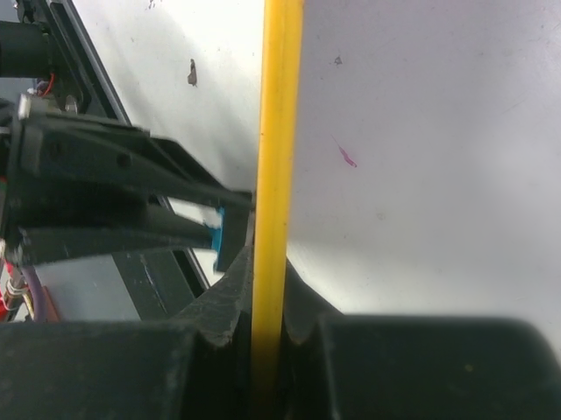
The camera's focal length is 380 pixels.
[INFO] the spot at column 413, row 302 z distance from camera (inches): 9
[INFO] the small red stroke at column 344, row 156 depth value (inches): 9
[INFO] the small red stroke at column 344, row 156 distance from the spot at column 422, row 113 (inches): 2
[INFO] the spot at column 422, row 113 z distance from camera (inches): 8
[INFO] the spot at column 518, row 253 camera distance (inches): 7
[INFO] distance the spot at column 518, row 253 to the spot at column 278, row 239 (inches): 6
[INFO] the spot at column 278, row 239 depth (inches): 3
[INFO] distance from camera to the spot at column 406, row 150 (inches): 8
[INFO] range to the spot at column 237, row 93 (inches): 11
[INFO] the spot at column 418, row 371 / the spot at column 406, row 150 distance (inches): 7
